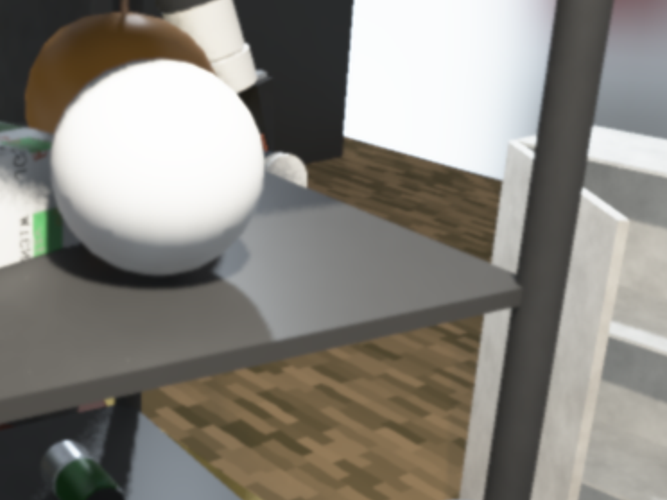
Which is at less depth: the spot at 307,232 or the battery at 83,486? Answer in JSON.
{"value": "spot at 307,232"}
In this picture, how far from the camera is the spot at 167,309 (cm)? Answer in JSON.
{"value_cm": 31.3}
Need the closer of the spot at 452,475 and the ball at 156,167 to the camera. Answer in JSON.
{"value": "ball at 156,167"}
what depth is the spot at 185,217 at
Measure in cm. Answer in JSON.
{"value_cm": 30.9}
